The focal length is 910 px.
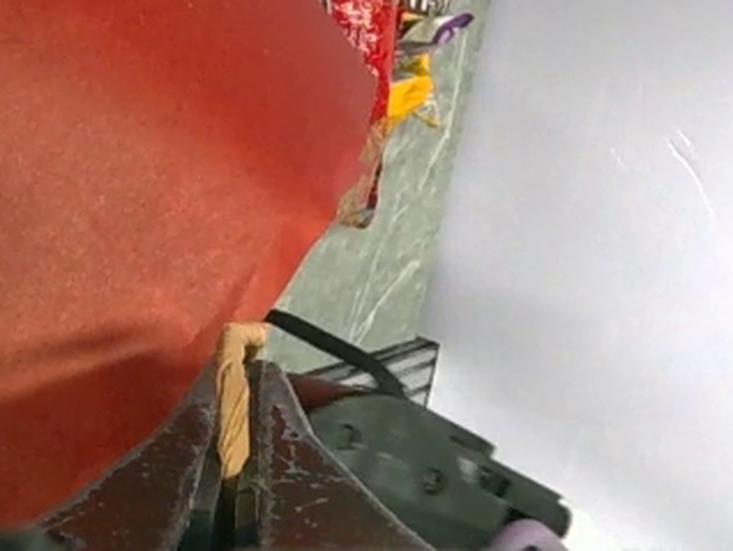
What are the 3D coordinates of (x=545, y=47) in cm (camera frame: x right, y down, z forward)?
(17.5, -22.6, 90.6)

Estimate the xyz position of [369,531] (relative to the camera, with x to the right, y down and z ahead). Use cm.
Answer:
(0.0, 2.2, 7.9)

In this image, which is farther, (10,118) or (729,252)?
(729,252)

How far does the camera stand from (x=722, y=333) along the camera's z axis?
851 millimetres

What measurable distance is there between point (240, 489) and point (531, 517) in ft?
0.812

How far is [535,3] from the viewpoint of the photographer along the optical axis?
90.8cm

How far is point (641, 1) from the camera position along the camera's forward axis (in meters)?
0.858

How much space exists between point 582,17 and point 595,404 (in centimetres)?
37.8

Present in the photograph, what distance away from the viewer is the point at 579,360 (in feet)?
3.019

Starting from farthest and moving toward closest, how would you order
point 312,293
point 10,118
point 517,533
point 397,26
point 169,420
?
1. point 312,293
2. point 397,26
3. point 517,533
4. point 10,118
5. point 169,420

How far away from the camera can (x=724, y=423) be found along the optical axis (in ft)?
2.816

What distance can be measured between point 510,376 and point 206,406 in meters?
0.866

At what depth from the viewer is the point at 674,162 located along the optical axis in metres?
0.858

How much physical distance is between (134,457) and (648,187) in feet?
2.729

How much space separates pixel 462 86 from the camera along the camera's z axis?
87.7 cm

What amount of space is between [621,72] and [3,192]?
2.630 ft

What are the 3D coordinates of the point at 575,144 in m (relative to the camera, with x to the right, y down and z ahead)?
(0.202, -0.129, 0.901)

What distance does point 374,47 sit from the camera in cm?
61.3

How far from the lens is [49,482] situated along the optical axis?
155 mm

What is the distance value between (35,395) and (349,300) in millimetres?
647

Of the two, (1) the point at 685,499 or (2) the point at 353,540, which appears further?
(1) the point at 685,499

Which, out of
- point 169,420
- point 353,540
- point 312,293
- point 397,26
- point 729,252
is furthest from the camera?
point 729,252
